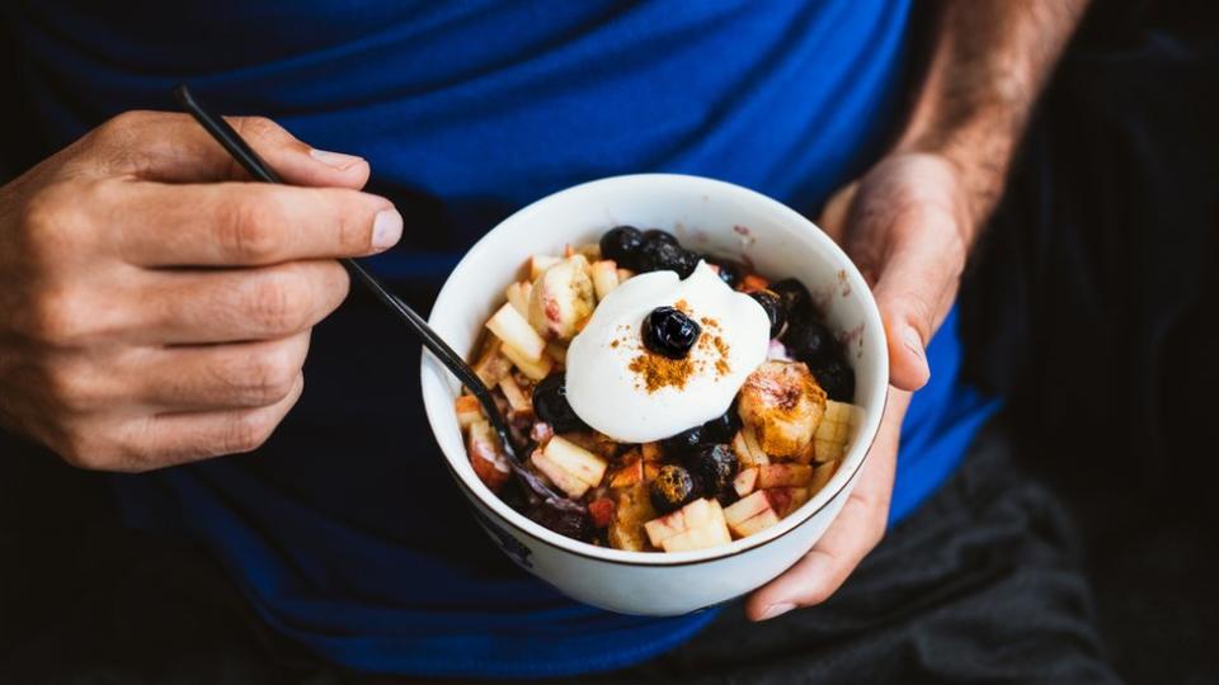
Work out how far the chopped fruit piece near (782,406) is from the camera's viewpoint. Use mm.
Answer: 437
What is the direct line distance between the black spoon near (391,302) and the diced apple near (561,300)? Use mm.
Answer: 56
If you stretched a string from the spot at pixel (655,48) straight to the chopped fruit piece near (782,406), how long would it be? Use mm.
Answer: 147
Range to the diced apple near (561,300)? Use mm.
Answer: 454
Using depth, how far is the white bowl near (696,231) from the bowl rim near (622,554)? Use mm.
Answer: 137
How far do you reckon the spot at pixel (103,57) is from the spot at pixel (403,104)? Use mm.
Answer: 112
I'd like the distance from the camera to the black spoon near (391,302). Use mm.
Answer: 429
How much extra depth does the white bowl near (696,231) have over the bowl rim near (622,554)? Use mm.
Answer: 92
